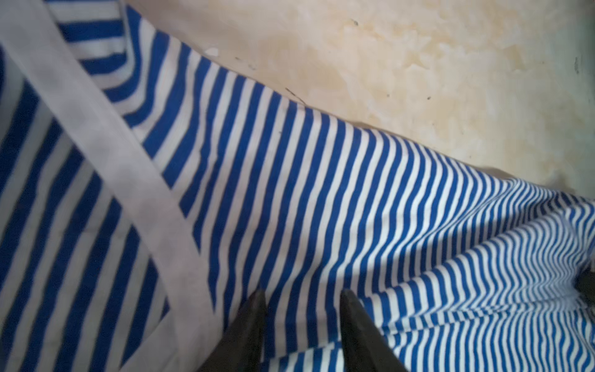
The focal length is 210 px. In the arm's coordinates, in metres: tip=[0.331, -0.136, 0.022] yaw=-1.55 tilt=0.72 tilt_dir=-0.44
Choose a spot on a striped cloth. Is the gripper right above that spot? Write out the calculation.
Striped cloth: at (321, 205)
Spot straight below the gripper: (290, 293)
Error right in the image ~ 0.017 m
Error up in the image ~ 0.042 m
Image right, in the arm's axes = (cos(yaw), sin(yaw)) = (cos(-1.55), sin(-1.55)) = (0.021, -1.000)
Image up, in the arm's axes = (-sin(yaw), cos(yaw)) = (1.000, 0.021)
Move = error right * image right + error up * image up = 0.017 * (0.021, -1.000) + 0.042 * (1.000, 0.021) = (0.042, -0.016) m
New position = tip + move = (0.331, -0.136) + (0.042, -0.016) = (0.373, -0.152) m
Length of the move = sqrt(0.042**2 + (-0.016)**2) = 0.045 m
Lined up (within 0.02 m)? 0.045 >= 0.02, so no
